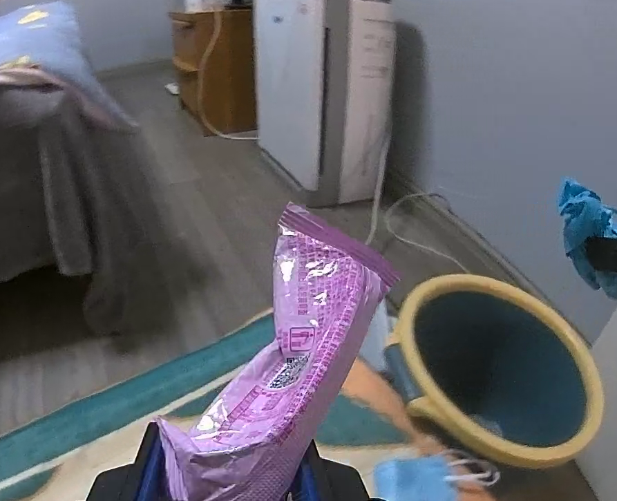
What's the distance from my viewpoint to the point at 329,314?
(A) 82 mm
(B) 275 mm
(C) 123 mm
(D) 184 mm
(C)
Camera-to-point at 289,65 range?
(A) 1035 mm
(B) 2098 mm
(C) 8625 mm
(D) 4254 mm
(A)
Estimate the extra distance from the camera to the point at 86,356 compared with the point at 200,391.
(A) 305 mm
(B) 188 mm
(A)
